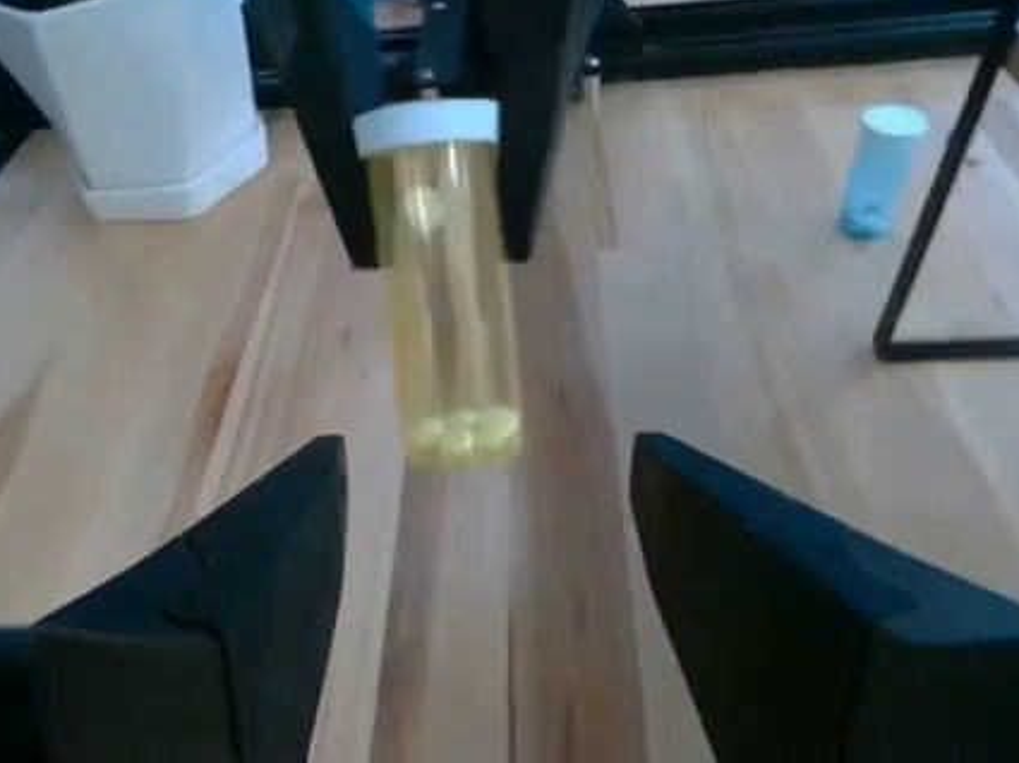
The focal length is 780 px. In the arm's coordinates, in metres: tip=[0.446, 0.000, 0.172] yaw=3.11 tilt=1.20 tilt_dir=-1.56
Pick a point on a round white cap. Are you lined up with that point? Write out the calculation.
Round white cap: at (425, 123)
Spot straight below the gripper: below the picture
Error right in the picture ~ -0.008 m
Error up in the picture ~ 0.060 m
Picture right, in the arm's axes = (cos(yaw), sin(yaw)) = (cos(3.11), sin(3.11)) = (-1.000, 0.032)
Picture up, in the arm's axes = (-sin(yaw), cos(yaw)) = (-0.032, -1.000)
Move = error right * picture right + error up * picture up = -0.008 * (-1.000, 0.032) + 0.060 * (-0.032, -1.000) = (0.006, -0.060) m
Target = tip + move = (0.446, 0.000) + (0.006, -0.060) = (0.452, -0.060) m
Length of the move = sqrt(0.006**2 + (-0.060)**2) = 0.060 m
Lined up (within 0.02 m)? 0.060 >= 0.02, so no
